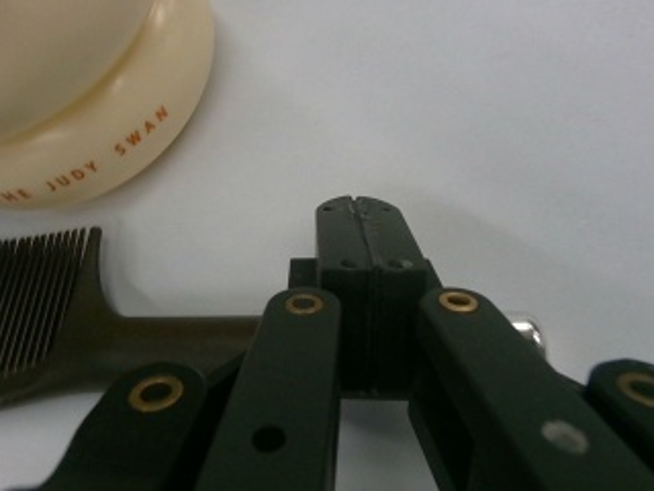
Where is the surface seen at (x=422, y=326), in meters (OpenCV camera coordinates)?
(0.016, 0.013, 0.073)

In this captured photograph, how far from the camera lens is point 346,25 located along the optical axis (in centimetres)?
14.5

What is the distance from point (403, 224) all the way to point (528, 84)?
68 mm

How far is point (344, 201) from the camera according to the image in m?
0.109

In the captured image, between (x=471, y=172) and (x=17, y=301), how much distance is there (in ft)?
0.437

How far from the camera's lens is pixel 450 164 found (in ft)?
0.407

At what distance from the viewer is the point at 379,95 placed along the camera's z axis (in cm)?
13.5

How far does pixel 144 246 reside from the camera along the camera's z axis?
131 millimetres

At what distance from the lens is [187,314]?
122 mm

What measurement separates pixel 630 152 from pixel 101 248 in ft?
0.495

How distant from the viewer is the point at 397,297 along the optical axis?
0.079 m

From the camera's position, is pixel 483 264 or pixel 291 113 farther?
pixel 291 113

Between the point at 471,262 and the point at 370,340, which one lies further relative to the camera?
the point at 471,262

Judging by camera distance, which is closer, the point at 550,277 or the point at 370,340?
the point at 370,340

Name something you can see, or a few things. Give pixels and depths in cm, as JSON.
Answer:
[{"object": "comb", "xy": [1, 307], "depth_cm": 12.6}]

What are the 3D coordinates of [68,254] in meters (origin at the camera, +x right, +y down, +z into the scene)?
(-0.076, 0.003, 0.129)

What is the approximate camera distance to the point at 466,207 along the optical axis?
0.392 feet

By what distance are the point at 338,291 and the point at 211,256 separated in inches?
2.30
